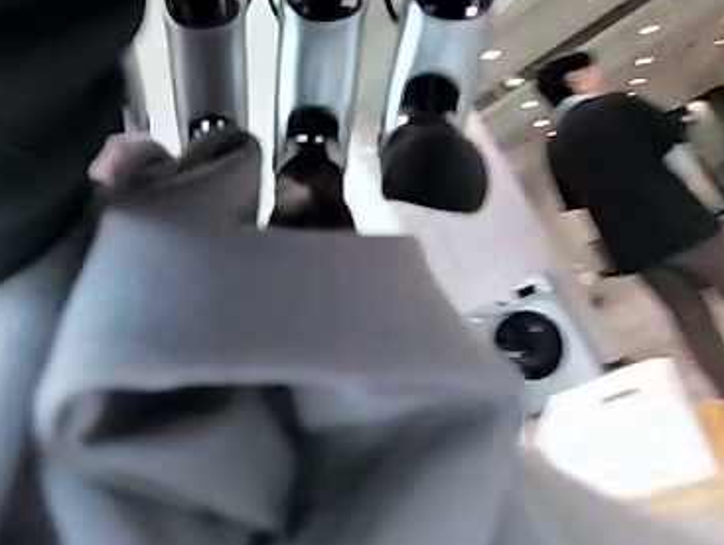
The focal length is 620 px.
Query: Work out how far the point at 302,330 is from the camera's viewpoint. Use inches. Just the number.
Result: 2.7
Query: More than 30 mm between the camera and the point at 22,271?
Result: yes
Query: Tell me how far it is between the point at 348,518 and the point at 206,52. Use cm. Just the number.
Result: 8.6
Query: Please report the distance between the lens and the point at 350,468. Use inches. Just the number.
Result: 2.8
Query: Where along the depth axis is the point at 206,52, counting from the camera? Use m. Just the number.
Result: 0.114
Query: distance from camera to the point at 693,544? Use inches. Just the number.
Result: 4.3
